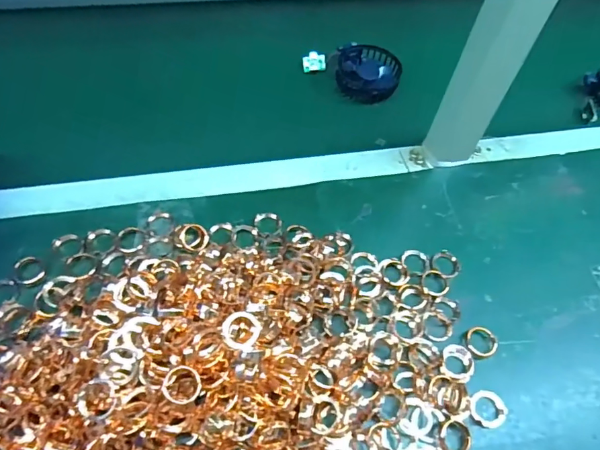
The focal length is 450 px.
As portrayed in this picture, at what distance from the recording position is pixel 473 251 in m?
0.455

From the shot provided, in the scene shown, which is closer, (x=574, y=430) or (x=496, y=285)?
(x=574, y=430)

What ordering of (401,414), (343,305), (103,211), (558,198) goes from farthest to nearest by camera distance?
(558,198) > (103,211) > (343,305) > (401,414)

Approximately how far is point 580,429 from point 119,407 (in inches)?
14.49

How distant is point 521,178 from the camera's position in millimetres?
510

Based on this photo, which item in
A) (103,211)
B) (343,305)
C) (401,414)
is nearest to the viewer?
(401,414)

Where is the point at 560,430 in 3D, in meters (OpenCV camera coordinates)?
(0.218, 0.172, 0.369)

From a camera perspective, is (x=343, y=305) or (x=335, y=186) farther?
(x=335, y=186)

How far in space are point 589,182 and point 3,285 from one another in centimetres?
62.1

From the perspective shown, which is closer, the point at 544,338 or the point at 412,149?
the point at 544,338

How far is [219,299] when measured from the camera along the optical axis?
37.4 centimetres

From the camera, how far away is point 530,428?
367mm

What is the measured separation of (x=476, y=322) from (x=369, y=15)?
21.19 inches

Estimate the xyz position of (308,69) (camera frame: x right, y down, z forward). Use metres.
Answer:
(0.013, -0.218, 0.627)

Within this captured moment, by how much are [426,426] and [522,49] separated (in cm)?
33.4

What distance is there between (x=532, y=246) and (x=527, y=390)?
0.149 meters

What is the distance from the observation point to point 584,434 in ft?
1.200

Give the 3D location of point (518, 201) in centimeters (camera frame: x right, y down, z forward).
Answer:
(24.3, -2.7, 49.1)

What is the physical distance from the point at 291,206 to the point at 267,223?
0.033m

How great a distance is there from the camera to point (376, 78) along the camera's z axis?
60.3cm

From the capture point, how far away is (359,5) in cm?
73.7

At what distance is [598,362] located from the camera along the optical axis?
1.325 ft

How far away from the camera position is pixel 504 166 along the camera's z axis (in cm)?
51.9
